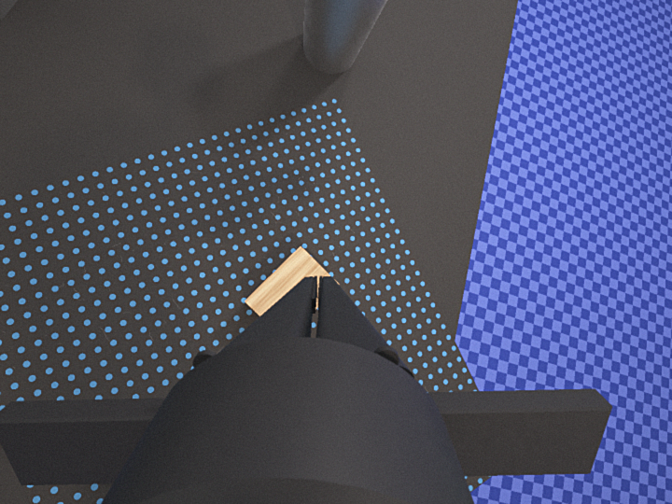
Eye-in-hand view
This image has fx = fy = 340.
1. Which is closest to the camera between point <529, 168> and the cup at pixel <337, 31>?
Pretty sure it's the cup at pixel <337, 31>.
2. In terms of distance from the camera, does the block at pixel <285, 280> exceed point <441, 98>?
nope
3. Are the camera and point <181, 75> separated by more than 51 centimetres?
nope
